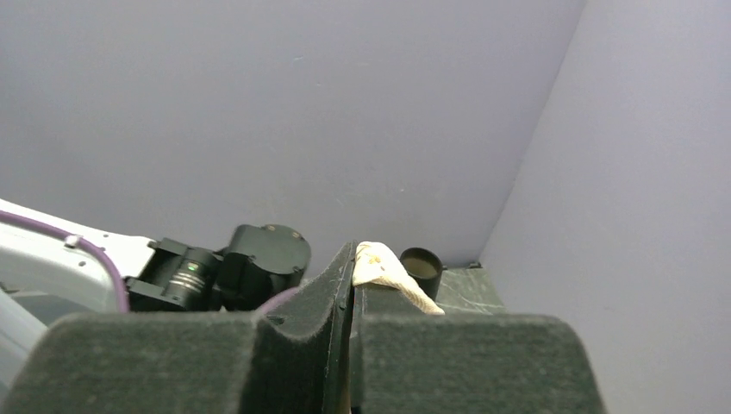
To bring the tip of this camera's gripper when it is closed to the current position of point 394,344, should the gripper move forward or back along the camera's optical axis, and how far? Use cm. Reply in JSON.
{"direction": "back", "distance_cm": 11.8}

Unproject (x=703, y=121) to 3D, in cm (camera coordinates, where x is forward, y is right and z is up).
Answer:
(44.2, 39.6, 10.0)

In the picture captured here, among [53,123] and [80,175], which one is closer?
[53,123]

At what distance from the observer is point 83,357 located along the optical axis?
0.102 feet

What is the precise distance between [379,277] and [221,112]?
0.582m

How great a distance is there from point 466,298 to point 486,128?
0.377 metres

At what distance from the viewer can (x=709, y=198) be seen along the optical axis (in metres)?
0.438

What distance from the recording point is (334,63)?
0.589 m

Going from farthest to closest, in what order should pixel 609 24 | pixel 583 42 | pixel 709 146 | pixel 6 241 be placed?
pixel 583 42
pixel 609 24
pixel 709 146
pixel 6 241

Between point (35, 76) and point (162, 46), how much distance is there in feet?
0.600

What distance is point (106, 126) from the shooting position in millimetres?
585

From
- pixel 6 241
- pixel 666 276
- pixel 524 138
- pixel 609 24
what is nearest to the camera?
pixel 6 241

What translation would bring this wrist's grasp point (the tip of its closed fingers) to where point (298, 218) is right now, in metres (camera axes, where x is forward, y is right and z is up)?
(0.618, -0.145, -0.009)

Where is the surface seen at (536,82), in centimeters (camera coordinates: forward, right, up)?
(67.5, 29.8, 22.3)

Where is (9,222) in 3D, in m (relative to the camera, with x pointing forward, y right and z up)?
(0.303, -0.297, -0.014)

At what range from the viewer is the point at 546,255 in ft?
2.326

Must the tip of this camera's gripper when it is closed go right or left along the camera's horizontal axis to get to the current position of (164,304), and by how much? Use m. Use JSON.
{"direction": "left", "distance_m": 0.168}

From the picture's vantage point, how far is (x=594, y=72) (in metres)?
0.594

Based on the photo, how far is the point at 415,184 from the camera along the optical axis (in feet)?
2.520

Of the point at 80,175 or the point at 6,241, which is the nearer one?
the point at 6,241

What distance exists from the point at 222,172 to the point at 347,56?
0.991ft

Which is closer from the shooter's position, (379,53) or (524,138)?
(379,53)

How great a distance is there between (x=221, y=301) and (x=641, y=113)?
22.99 inches

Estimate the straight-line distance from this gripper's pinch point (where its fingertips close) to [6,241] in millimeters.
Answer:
318

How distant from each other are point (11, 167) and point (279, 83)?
452mm

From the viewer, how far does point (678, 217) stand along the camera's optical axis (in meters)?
0.469

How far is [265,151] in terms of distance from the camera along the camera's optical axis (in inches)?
26.00
